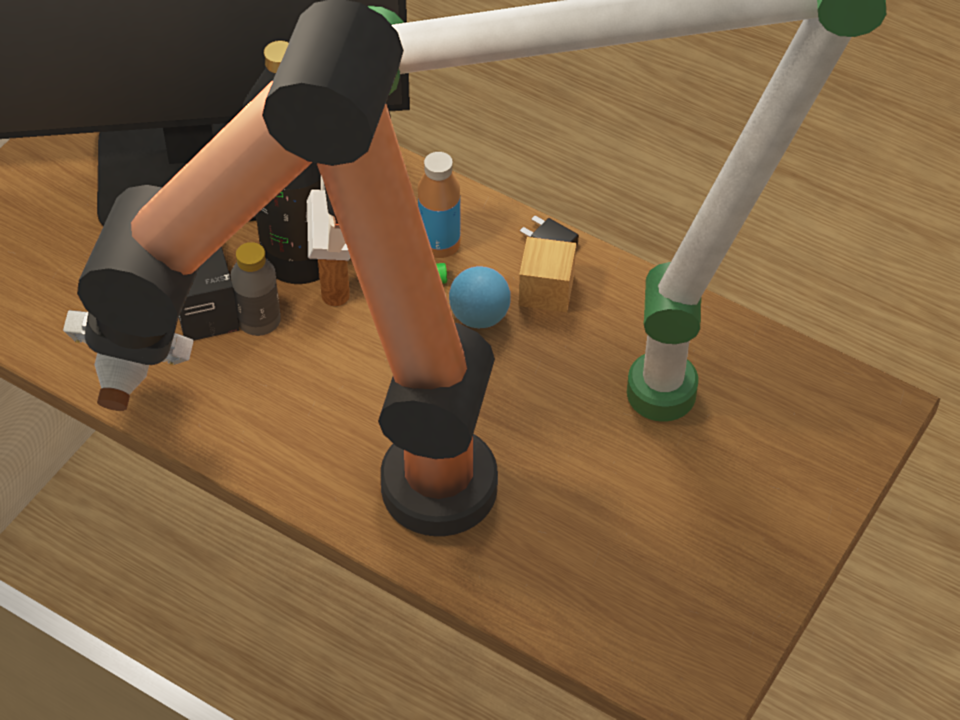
- depth at the bottle seen at (255,291): 2.1 m
- depth at the cylinder seen at (334,281): 2.2 m
- depth at the block seen at (547,274): 2.1 m
- depth at the spot at pixel (6,445): 2.8 m
- depth at the spot at pixel (317,271): 2.2 m
- depth at the spot at pixel (41,136): 2.3 m
